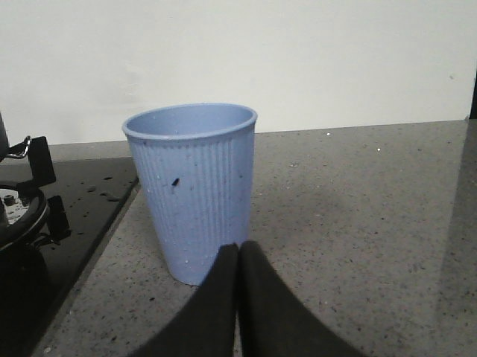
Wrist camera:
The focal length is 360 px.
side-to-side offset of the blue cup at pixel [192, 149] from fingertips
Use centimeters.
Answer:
left by 2.5cm
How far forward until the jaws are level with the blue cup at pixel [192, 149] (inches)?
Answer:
around 3.4in
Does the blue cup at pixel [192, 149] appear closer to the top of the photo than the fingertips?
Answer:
yes
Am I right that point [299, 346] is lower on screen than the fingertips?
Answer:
yes
